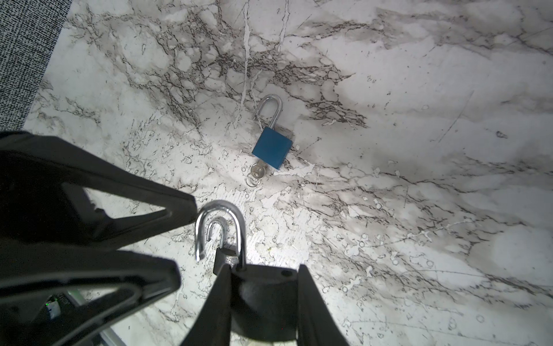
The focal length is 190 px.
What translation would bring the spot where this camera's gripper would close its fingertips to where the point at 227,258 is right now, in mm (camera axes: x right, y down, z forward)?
(-47, 51, 132)

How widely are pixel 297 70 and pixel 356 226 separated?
0.178 m

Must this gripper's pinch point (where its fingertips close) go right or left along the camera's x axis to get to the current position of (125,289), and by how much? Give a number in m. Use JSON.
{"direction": "left", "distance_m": 0.059}

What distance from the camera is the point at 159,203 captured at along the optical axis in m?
0.099

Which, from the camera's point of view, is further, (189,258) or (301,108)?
(189,258)

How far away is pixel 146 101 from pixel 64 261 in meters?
0.283

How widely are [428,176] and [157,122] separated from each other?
34.0cm

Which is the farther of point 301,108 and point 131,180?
point 301,108

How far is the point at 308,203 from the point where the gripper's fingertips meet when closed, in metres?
0.131

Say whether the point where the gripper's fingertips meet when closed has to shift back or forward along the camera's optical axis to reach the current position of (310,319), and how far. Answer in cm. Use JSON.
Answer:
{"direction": "back", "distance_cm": 3.1}

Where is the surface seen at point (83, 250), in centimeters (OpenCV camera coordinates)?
(-6.6, 2.8, 6.9)

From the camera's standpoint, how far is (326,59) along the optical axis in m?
0.224

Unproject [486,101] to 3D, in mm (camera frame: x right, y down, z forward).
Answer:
(203, -56, 180)

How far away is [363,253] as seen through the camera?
19.8 cm

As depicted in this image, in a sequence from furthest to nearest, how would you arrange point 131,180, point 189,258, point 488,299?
point 189,258
point 488,299
point 131,180

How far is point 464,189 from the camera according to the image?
0.180m

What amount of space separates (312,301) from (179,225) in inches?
3.06

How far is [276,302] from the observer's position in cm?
8.4

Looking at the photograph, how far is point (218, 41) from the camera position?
265 mm

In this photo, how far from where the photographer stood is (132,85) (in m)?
0.302

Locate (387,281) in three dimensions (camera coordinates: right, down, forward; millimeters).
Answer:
(118, 107, 191)

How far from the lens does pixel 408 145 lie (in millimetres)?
194

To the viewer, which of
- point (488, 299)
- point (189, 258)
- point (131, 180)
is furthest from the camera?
point (189, 258)

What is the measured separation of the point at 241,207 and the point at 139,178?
150mm

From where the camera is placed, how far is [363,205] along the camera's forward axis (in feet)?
0.661

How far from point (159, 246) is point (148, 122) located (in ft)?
0.547
